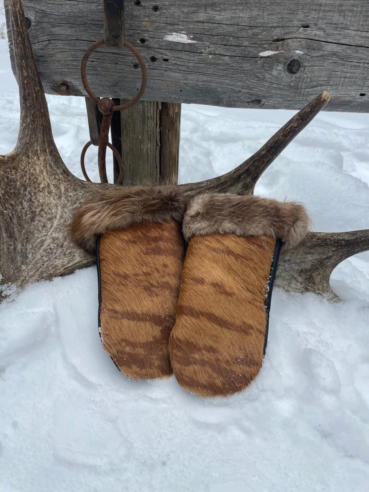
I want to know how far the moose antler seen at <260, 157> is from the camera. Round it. 26 inches
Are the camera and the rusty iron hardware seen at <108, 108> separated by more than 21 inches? Yep
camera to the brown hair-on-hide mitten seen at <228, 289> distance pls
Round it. 23 inches
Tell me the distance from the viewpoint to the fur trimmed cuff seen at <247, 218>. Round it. 24 inches
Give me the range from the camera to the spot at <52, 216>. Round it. 26 inches
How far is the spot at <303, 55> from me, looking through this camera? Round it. 28 inches
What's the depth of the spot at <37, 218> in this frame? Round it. 25 inches
